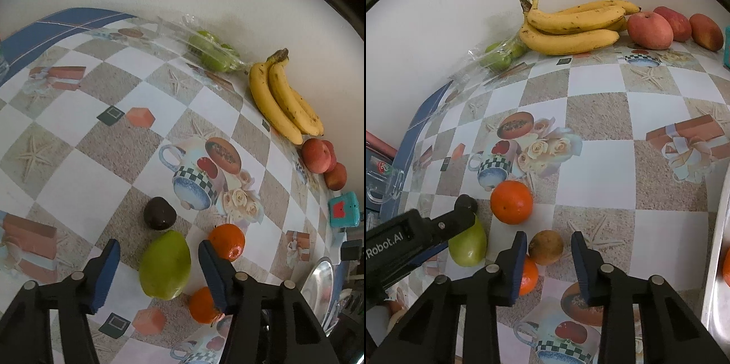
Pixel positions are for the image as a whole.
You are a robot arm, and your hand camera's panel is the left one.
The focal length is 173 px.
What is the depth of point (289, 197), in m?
0.21
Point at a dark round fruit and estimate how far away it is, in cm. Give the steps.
Location: (159, 213)
Edges: (146, 202), (170, 227)
Apparent size = sqrt((170 - 146)^2 + (227 - 202)^2) = 35 px
Actual size ≈ 2.7 cm
Depth = focal length * actual size / apparent size = 173 * 2.7 / 35 = 13.3 cm
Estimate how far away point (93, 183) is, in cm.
14.5
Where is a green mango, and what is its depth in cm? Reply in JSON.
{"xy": [165, 267], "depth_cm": 11.2}
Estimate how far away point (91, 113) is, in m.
0.16
